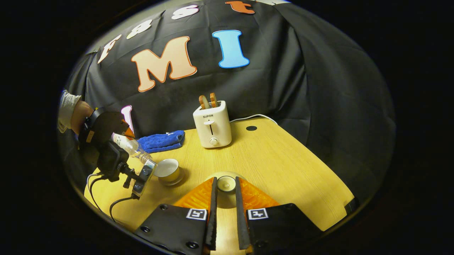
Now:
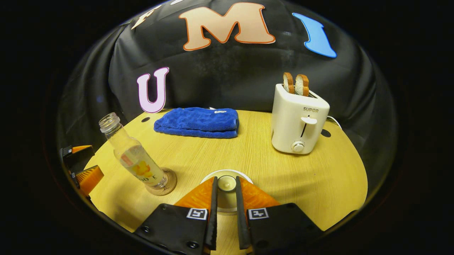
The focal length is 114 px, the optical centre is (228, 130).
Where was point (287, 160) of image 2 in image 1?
[213, 153]
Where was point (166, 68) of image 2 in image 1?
[130, 106]
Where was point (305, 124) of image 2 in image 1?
[209, 126]
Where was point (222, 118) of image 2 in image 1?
[171, 137]
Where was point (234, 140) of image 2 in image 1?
[180, 149]
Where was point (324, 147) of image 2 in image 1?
[246, 138]
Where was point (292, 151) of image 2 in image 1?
[213, 146]
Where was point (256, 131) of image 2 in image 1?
[195, 140]
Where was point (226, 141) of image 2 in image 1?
[175, 150]
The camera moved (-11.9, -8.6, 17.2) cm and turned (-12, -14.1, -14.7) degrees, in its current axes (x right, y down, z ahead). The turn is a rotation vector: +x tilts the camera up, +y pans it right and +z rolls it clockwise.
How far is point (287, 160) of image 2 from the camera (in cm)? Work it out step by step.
Same point in image 1: (213, 153)
Lens distortion: too large to triangulate
Depth: about 26.1 cm
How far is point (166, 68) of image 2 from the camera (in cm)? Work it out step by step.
Same point in image 1: (130, 106)
Lens distortion: too large to triangulate
Depth: about 45.2 cm
